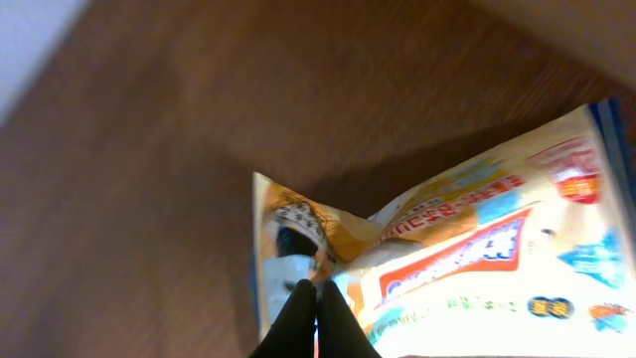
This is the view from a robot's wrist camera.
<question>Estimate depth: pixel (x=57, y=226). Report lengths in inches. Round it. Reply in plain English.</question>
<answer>Roughly 10 inches from the viewpoint.</answer>
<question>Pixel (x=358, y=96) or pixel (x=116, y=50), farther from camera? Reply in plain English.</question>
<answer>Pixel (x=116, y=50) sits farther back.</answer>
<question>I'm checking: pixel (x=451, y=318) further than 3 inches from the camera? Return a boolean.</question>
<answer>True</answer>
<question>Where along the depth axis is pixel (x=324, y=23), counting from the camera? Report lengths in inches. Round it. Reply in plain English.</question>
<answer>Depth: 9 inches.</answer>
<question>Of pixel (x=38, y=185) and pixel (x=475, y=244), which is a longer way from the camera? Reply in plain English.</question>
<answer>The more distant is pixel (x=38, y=185).</answer>
